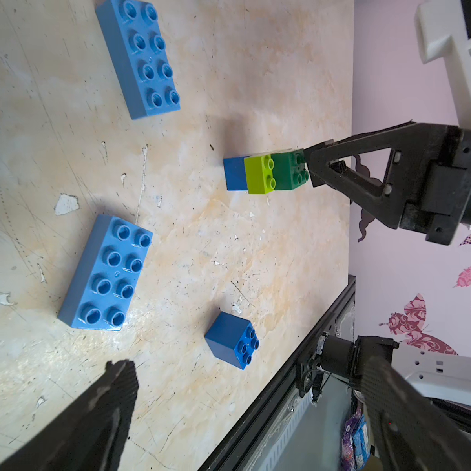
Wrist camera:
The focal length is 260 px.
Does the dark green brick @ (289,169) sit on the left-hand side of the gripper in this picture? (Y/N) N.
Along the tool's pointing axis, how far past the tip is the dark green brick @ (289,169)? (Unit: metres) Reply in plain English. To be level with the dark green brick @ (289,169), the gripper must still advance 0.164 m.
